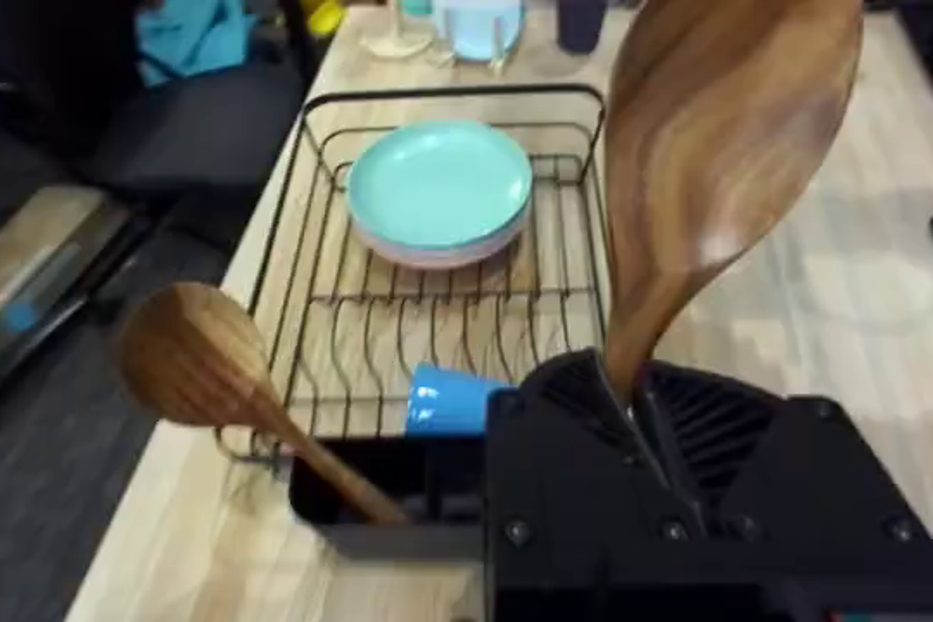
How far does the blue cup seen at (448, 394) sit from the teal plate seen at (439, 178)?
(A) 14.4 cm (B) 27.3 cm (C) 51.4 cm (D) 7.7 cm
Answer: B
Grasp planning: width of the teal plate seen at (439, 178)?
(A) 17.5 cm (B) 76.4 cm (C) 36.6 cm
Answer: A
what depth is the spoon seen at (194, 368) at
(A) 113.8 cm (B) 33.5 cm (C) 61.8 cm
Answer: B
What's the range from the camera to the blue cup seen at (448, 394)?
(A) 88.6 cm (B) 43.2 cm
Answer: B
